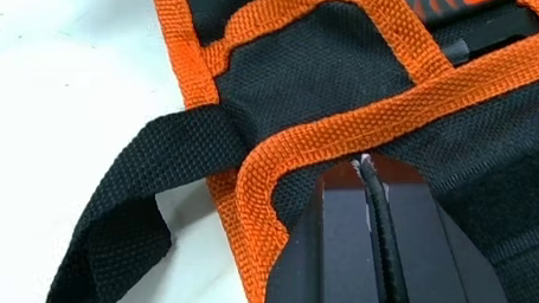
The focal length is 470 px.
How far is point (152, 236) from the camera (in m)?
0.110
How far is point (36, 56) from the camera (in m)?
0.152
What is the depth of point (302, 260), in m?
0.067
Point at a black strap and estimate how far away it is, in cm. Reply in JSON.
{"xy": [121, 237], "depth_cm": 10.5}
